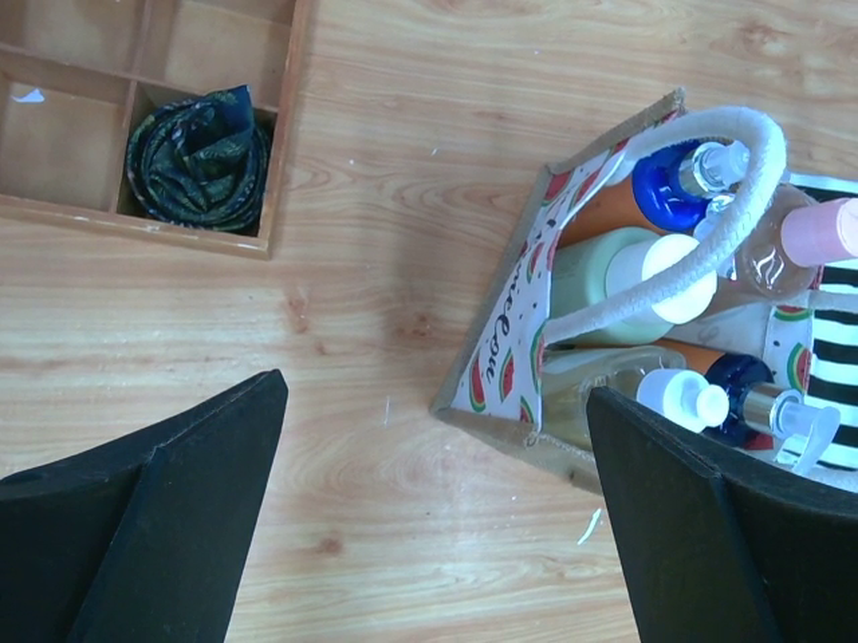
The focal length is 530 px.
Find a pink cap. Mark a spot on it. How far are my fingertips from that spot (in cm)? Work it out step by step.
Where the fingertips would meet: pixel (434, 391), depth ~ 14.9 cm
Pink cap: pixel (818, 233), depth ~ 25.0 cm
Ahead = object depth - fingertip depth = 25.0 - 14.9 = 10.1 cm
Right of the fingertips ~ 18.5 cm
Down from the fingertips ~ -6.3 cm
Total distance = sqrt(ahead**2 + right**2 + down**2) = sqrt(10.1**2 + 18.5**2 + (-6.3)**2) = 22.0 cm
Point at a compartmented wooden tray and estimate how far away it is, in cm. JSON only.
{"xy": [87, 66], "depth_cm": 30.1}
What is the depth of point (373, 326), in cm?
38.7
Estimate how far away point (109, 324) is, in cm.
34.2
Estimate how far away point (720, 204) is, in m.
0.294
